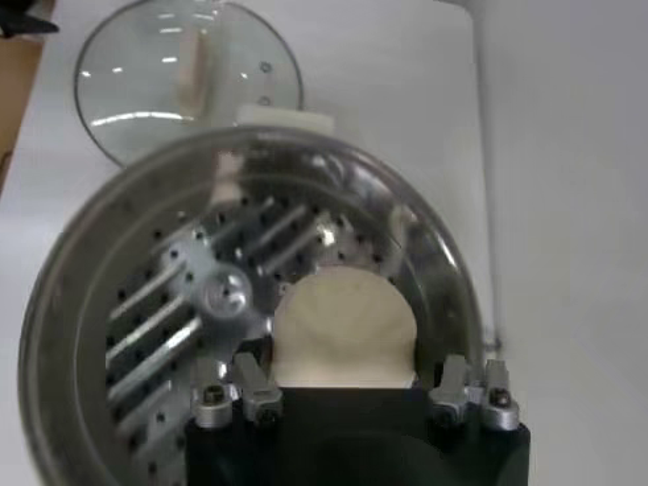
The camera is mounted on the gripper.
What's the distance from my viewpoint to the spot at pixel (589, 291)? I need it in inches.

~16.3 in.

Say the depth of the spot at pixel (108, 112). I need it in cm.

~52.9 cm.

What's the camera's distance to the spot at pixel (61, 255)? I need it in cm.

~27.2 cm.

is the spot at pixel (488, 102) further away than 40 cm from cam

Yes.

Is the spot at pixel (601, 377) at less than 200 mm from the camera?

No.

